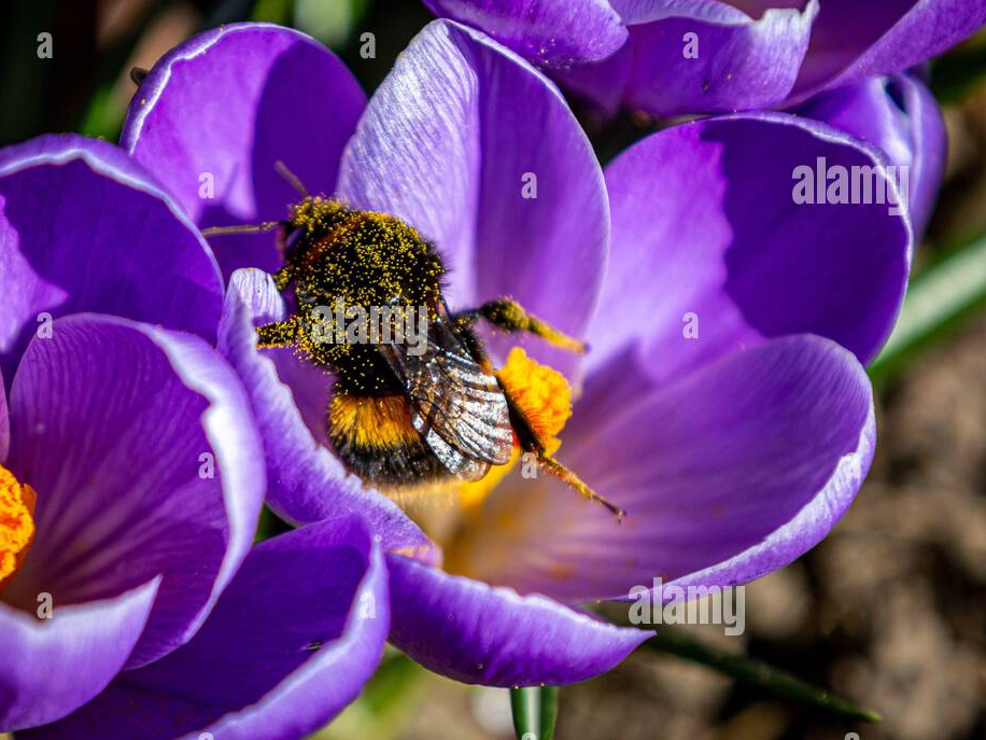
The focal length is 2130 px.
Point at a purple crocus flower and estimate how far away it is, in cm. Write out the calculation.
Location: (547, 234)
Edges: (150, 77), (849, 497)
Span in pixels = √((849 - 150)² + (497 - 77)²) = 815 px
True span ≈ 5.5 cm
Distance = focal length · true span / span in pixels = 2130 · 5.5 / 815 = 14.4 cm
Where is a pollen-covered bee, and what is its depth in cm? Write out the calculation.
Location: (397, 348)
Edges: (280, 168), (620, 517)
Span in pixels = √((620 - 280)² + (517 - 168)²) = 487 px
True span ≈ 3.1 cm
Distance = focal length · true span / span in pixels = 2130 · 3.1 / 487 = 13.6 cm
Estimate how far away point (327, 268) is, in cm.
13.5
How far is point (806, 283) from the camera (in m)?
0.147
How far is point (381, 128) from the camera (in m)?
0.142
